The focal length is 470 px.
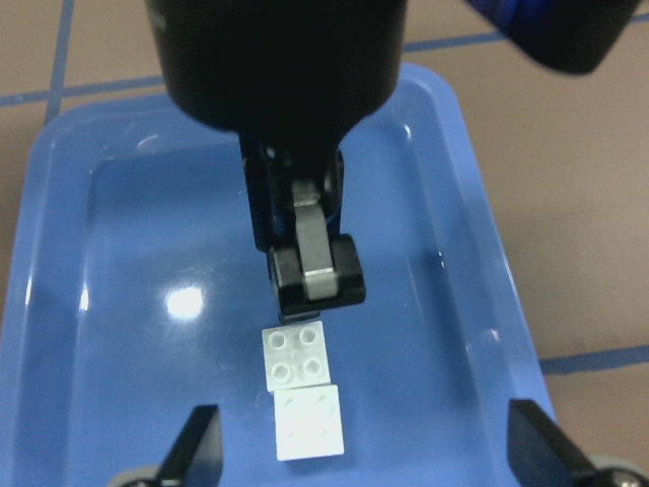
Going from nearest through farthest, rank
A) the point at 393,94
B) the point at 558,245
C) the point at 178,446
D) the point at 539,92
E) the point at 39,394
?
the point at 178,446 → the point at 39,394 → the point at 558,245 → the point at 393,94 → the point at 539,92

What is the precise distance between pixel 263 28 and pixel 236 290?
20.5cm

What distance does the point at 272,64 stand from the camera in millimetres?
118

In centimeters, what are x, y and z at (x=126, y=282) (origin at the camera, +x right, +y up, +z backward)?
(-12.7, -2.4, -30.0)

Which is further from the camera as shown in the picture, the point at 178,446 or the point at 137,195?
the point at 137,195

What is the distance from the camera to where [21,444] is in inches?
9.26

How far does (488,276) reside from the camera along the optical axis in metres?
0.26

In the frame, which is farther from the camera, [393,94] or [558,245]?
[393,94]

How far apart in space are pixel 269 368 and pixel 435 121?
18.3 centimetres

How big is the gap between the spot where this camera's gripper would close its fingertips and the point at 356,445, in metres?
0.11

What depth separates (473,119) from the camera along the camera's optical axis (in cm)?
34.2

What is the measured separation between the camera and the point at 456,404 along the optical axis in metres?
0.26

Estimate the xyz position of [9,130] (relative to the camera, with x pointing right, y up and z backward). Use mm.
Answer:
(-241, 87, -357)

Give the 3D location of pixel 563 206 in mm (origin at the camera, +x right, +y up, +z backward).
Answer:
(155, 25, -307)

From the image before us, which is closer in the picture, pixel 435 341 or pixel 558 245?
pixel 435 341

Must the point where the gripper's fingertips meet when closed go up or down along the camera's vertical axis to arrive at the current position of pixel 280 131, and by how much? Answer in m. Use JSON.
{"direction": "up", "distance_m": 0.090}

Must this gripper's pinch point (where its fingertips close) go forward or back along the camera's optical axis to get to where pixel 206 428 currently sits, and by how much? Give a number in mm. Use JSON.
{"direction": "back", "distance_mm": 30}

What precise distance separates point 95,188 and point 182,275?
0.303 ft

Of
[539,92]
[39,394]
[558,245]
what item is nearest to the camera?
[39,394]

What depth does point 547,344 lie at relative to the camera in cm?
27.2

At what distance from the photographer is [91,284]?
0.982ft

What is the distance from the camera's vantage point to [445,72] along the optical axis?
1.189ft

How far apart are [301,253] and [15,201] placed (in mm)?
261

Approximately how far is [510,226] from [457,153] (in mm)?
61

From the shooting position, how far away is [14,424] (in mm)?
237

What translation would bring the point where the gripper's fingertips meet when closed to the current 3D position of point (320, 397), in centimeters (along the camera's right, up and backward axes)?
(-1.5, -2.5, -9.5)

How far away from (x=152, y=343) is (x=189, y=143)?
13.8 cm
